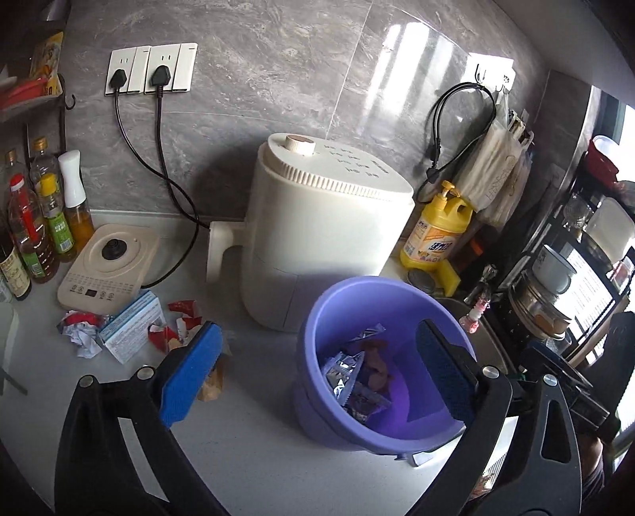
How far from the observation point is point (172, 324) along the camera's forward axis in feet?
1.043

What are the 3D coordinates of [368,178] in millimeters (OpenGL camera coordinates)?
(59, 86, -263)

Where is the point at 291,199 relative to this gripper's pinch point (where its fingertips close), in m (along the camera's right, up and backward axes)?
(-0.025, 0.089, -0.104)

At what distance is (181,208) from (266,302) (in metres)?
0.273

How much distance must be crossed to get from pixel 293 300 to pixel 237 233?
121mm

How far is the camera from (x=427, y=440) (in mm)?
135

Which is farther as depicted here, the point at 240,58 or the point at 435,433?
the point at 240,58

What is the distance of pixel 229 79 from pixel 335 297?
0.372 m

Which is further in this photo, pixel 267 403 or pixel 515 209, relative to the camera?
pixel 515 209

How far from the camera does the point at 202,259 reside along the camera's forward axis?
0.441 metres

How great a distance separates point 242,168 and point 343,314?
1.043 feet

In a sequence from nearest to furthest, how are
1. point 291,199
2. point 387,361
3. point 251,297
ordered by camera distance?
point 291,199
point 387,361
point 251,297

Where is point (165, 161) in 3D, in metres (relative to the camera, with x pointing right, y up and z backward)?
(-0.281, 0.173, -0.365)

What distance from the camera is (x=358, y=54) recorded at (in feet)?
1.032

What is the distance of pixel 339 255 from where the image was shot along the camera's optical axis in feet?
0.919

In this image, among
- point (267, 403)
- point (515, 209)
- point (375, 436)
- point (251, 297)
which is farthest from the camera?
point (515, 209)

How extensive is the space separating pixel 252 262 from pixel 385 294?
17.2 cm

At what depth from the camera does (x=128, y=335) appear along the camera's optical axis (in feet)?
0.779

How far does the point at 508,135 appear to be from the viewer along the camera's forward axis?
0.384 m

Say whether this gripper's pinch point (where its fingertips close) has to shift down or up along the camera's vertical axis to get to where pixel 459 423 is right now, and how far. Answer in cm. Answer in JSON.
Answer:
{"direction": "down", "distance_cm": 11.4}

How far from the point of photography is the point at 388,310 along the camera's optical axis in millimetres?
291

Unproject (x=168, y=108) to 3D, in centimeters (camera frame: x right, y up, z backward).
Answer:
(-25.5, 25.0, -30.5)

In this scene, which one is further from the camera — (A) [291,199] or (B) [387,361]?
(B) [387,361]

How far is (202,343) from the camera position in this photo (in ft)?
0.291

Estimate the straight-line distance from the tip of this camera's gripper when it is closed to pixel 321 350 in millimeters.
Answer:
178

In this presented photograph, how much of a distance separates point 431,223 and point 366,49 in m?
0.392

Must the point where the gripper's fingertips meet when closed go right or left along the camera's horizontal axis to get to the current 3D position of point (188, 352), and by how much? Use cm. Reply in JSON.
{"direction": "left", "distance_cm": 4.9}
